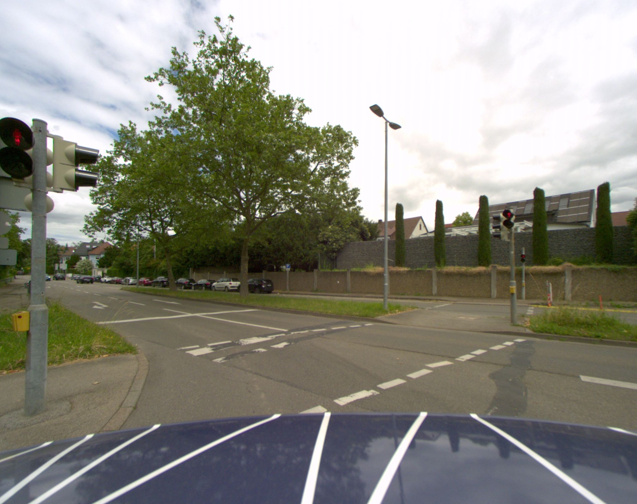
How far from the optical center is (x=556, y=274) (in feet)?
58.0

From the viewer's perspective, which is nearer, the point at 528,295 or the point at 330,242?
the point at 528,295

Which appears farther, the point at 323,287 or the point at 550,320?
the point at 323,287

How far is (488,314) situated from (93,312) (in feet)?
58.4

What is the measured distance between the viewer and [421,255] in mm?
25920

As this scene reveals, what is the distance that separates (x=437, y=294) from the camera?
2185cm

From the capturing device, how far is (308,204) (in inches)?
608

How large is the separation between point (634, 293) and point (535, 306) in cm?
537

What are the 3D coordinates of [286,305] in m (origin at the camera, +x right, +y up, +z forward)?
(-1.58, -2.73, 14.26)

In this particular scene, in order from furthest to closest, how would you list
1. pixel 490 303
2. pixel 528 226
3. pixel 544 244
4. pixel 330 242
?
pixel 528 226, pixel 330 242, pixel 544 244, pixel 490 303

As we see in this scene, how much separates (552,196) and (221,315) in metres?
50.1

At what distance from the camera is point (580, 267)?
56.3ft

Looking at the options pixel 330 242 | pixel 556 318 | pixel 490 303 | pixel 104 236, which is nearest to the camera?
pixel 556 318

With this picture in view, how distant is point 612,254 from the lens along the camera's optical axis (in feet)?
57.8

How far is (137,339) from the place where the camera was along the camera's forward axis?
7.53 m

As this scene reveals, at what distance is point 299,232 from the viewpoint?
33.3 metres

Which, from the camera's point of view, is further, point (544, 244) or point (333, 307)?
point (544, 244)

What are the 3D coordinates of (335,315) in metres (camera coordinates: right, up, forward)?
(0.68, -2.51, 11.01)

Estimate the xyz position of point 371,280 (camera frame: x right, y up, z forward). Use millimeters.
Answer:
(4860, -2622, 25454)

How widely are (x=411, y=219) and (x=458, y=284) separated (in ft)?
131

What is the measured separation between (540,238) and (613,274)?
4.48 meters

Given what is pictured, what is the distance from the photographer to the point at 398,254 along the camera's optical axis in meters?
25.7

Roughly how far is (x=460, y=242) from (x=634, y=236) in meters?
10.2
